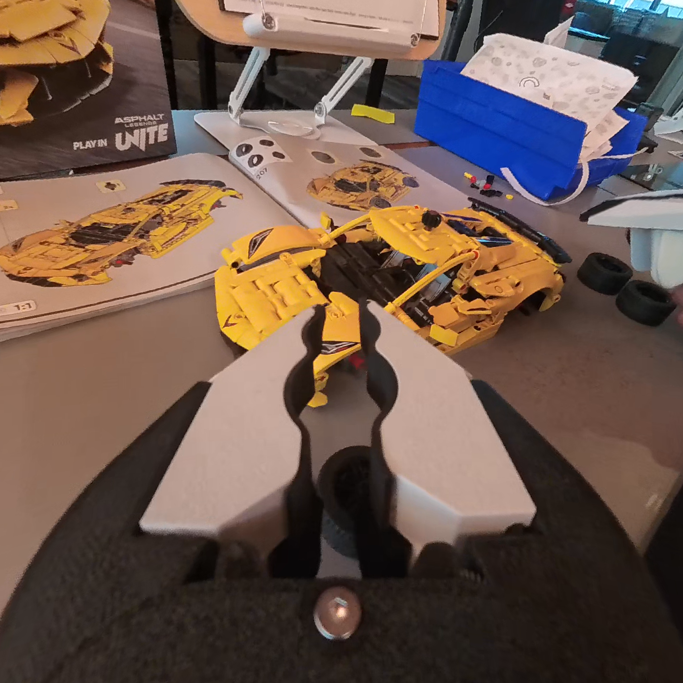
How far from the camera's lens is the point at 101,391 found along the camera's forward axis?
0.213m

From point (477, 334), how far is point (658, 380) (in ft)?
0.509

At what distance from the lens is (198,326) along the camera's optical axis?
0.850 feet

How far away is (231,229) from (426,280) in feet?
0.588

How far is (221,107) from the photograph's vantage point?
7.556 ft

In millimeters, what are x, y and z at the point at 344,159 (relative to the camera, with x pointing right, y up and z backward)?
(4, 230, -491)

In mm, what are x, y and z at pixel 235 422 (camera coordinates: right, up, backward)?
(-23, -17, -83)

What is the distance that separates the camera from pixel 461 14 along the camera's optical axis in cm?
70.6

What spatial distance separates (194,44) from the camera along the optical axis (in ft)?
8.558

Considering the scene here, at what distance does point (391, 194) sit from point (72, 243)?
1.050 feet

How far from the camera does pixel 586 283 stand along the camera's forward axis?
388 mm

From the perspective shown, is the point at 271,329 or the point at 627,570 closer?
the point at 627,570

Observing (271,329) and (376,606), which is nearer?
(376,606)

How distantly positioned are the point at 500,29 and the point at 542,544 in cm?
160.3

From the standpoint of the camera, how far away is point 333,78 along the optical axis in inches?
125.97

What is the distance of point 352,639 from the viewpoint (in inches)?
1.87

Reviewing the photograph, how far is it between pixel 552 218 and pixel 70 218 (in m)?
0.526

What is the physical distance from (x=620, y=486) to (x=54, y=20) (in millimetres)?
520

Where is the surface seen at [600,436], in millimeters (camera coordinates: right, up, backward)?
(169, -62, -251)

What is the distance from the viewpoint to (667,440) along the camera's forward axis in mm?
257
